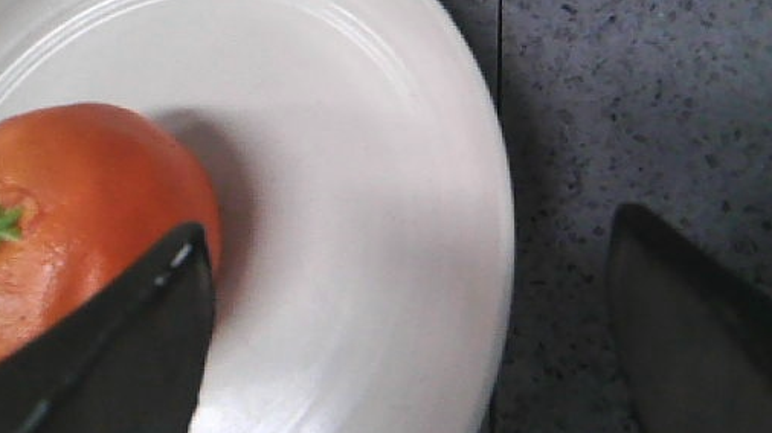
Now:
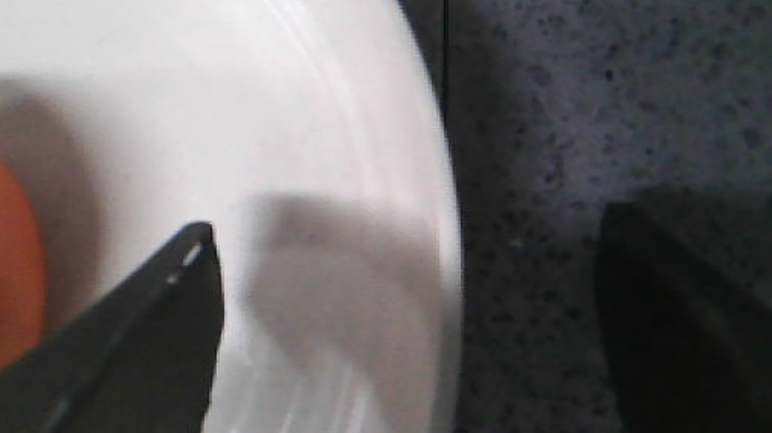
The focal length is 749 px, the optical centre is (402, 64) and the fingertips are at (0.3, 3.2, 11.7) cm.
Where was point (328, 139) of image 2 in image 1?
[418, 155]
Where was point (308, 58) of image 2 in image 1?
[406, 100]
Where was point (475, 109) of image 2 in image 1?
[519, 138]
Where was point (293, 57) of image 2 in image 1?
[394, 99]
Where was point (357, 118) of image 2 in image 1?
[439, 140]
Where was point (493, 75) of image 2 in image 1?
[532, 115]
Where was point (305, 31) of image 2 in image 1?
[404, 82]
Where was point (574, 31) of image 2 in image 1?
[589, 86]
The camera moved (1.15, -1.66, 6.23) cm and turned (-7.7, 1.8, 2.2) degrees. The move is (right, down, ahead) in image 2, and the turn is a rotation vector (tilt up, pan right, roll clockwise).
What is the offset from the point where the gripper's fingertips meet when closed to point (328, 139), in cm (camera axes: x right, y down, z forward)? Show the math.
In image 1: (418, 155)
Lens distortion: small
Without the rotation = (418, 155) rotated by (7.7, -1.8, -2.2) degrees = (396, 54)
Disparity in y = 54 - 139 = -85 px
Pixels from centre = 54 - 64 = -10 px
Depth = (focal length × move down - pixels from centre × move ahead) / disparity = (749 × (-1.66) - (-10) × 6.23) / (-85) = (-1243.34 - (-62.3)) / (-85) = -1181.04 / (-85) = 13.9 cm
Right of the camera = (x - centre x) × depth / focal length = (328 - 402) × 13.9 / 749 = -1.4 cm
Down from the camera = (y - centre y) × depth / focal length = (139 - 64) × 13.9 / 749 = 1.4 cm
Offset = (right, down, depth) - fingertips = (-1.4, 1.4, 13.9) - (0.3, 3.2, 11.7) = (-1.7, -1.8, 2.2) cm
If I closed now, would that point be between the fingertips? no
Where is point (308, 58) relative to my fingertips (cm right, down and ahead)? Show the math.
In image 1: (406, 100)
Lens distortion: small
Without the rotation = (406, 100) rotated by (7.7, -1.8, -2.2) degrees = (382, -1)
Disparity in x = 382 - 308 = 74 px
Pixels from centre = 382 - 402 = -20 px
Depth = (focal length × move right - pixels from centre × move ahead) / disparity = (749 × 1.15 - (-20) × 6.23) / 74 = (861.35 - (-124.6)) / 74 = 985.95 / 74 = 13.3 cm
Right of the camera = (x - centre x) × depth / focal length = (308 - 402) × 13.3 / 749 = -1.7 cm
Down from the camera = (y - centre y) × depth / focal length = (58 - 64) × 13.3 / 749 = -0.1 cm
Offset = (right, down, depth) - fingertips = (-1.7, -0.1, 13.3) - (0.3, 3.2, 11.7) = (-2.0, -3.3, 1.6) cm
If I closed now, would that point be between the fingertips? no
